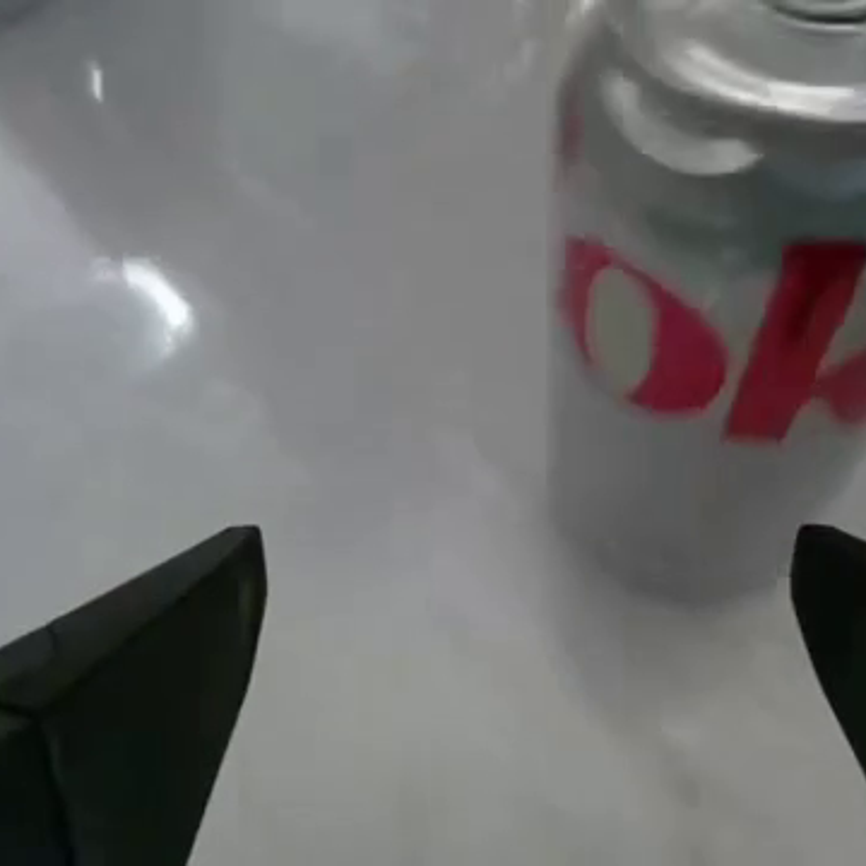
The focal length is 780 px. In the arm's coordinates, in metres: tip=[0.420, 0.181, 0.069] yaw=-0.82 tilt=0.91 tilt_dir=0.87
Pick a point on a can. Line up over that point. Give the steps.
Can: at (802, 140)
Where the gripper would land: (570, 693)
Error right in the picture ≈ 0.035 m
Error up in the picture ≈ 0.039 m
Picture right, in the arm's axes = (cos(yaw), sin(yaw)) = (cos(-0.82), sin(-0.82)) = (0.682, -0.731)
Picture up, in the arm's axes = (-sin(yaw), cos(yaw)) = (0.731, 0.682)
Move = error right · picture right + error up · picture up = 0.035 · (0.682, -0.731) + 0.039 · (0.731, 0.682) = (0.052, 0.001) m
Target = tip + move = (0.420, 0.181) + (0.052, 0.001) = (0.472, 0.182) m
Length of the move = √(0.052² + 0.001²) = 0.052 m
Already lined up (within 0.02 m)? 0.052 ≥ 0.02, so no
